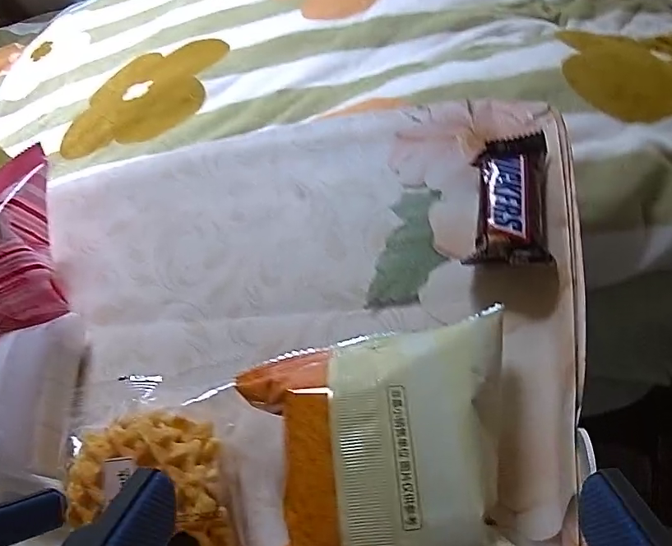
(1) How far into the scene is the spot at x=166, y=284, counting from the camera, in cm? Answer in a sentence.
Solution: The depth of the spot at x=166, y=284 is 26.2cm.
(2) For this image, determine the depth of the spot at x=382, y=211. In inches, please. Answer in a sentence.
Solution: The depth of the spot at x=382, y=211 is 9.8in.
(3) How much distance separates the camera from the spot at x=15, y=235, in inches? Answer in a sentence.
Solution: From the viewpoint of this photo, the spot at x=15, y=235 is 9.8in away.
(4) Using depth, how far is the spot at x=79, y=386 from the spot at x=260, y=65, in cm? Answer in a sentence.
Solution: The estimated distance from the spot at x=260, y=65 to the spot at x=79, y=386 is 55.3cm.
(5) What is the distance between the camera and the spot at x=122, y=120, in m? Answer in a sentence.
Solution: The spot at x=122, y=120 is at a depth of 0.688m.
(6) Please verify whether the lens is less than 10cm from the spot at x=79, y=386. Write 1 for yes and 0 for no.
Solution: 0
